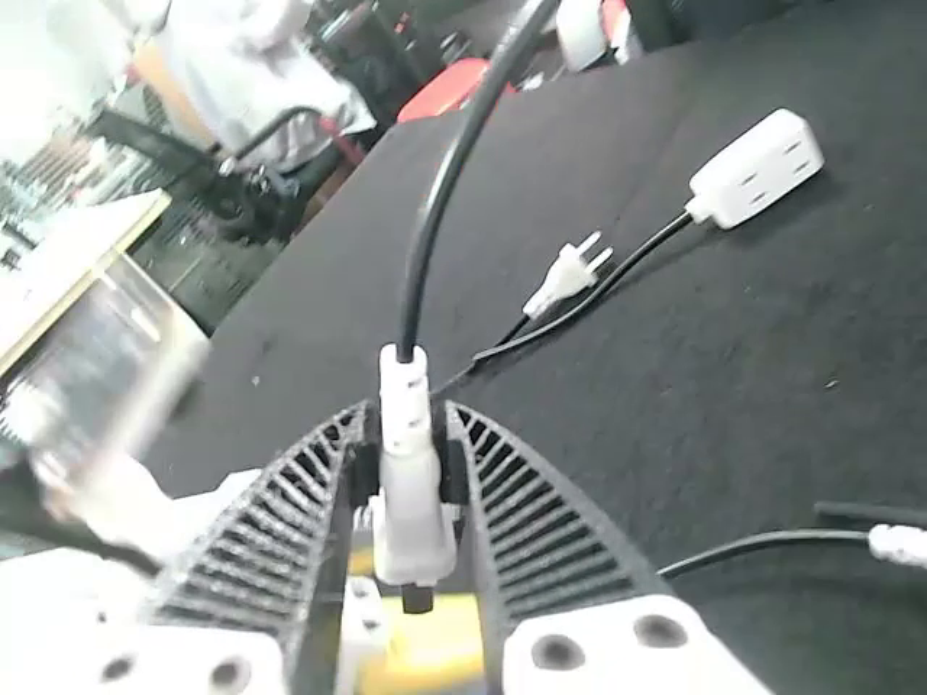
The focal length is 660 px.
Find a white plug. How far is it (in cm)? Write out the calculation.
Pixel: (777, 155)
Edges: (730, 143), (773, 203)
Size in the image = √((773 − 730)² + (203 − 143)²) = 74 px
Real size ≈ 3.4 cm
Depth = focal length × real size ÷ size in the image = 660 × 3.4 ÷ 74 = 30.3 cm
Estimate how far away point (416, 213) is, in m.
0.595
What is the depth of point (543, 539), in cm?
9.5
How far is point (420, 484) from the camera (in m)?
0.121
